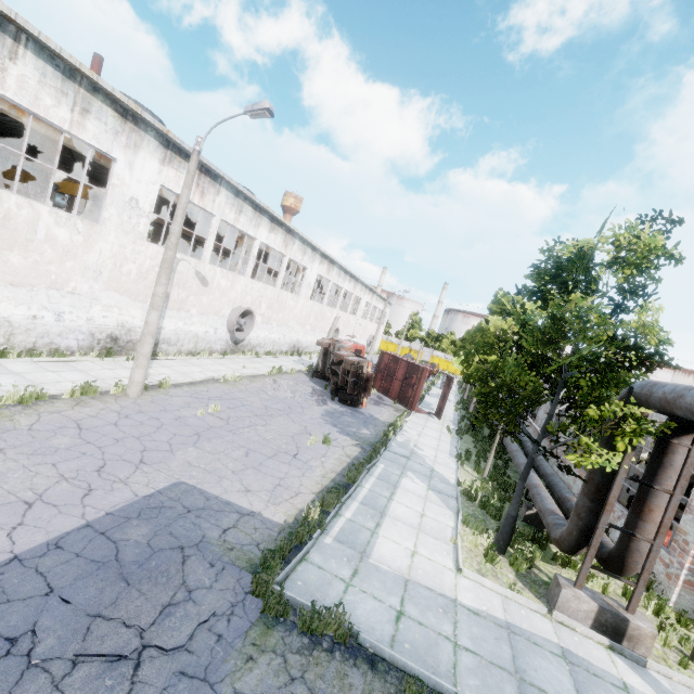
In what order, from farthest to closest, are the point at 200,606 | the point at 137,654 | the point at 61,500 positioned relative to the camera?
the point at 61,500, the point at 200,606, the point at 137,654

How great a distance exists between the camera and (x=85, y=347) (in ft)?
47.8

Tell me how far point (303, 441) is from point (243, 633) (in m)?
7.70

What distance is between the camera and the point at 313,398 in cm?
1922

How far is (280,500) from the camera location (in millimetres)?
8539

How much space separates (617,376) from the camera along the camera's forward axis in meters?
7.82

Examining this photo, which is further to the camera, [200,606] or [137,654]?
[200,606]

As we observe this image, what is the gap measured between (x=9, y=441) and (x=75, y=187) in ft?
56.6

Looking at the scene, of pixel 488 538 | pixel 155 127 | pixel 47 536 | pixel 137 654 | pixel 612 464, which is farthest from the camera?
pixel 155 127

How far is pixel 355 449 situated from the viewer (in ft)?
44.2

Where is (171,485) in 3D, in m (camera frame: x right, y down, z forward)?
(-3.95, 3.12, 7.83)

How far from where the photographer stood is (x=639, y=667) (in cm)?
667

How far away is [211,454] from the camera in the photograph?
972 cm

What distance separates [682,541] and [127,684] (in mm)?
12750

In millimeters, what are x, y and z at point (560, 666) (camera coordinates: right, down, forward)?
(3756, 5630, 6117)

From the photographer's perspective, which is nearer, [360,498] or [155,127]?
[360,498]

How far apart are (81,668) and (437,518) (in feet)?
27.5

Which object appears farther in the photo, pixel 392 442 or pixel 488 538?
pixel 392 442

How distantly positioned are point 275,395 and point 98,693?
13.9 meters

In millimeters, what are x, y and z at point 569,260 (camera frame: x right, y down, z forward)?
(5775, -2234, 8992)

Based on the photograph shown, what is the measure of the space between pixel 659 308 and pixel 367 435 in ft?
36.6

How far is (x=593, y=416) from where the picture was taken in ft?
26.1

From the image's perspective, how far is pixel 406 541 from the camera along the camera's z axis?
27.7ft
